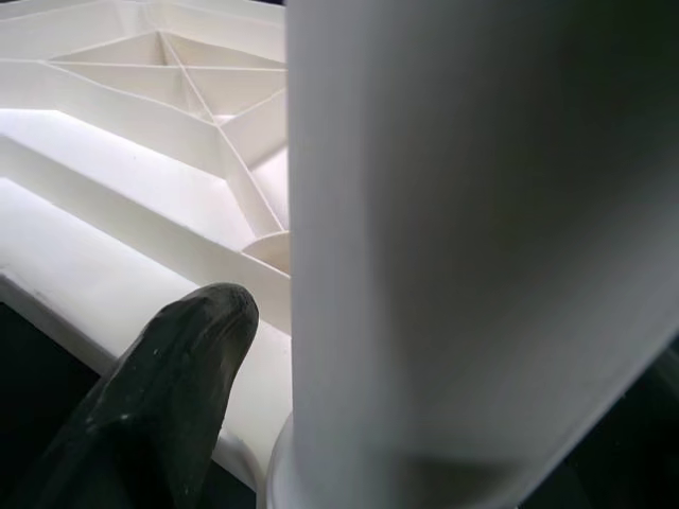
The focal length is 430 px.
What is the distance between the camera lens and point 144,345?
6.3cm

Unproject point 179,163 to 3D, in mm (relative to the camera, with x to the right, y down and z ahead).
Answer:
(-79, -42, 212)

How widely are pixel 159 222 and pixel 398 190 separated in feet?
0.373

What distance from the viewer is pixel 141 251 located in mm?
165

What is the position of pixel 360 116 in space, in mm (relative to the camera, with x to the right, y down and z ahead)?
(4, -25, 79)

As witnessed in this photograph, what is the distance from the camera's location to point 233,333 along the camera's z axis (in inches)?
2.82

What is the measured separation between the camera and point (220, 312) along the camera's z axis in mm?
67

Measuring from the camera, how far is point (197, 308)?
2.68 inches

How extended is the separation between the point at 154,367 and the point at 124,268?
0.368 feet

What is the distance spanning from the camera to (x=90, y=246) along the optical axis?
0.545 ft

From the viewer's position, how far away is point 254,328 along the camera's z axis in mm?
72

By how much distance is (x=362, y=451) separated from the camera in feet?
0.208

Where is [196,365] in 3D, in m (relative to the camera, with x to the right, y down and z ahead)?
(-0.022, 0.018, 0.065)

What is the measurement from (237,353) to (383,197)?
37mm

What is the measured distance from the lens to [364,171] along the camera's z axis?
75 mm
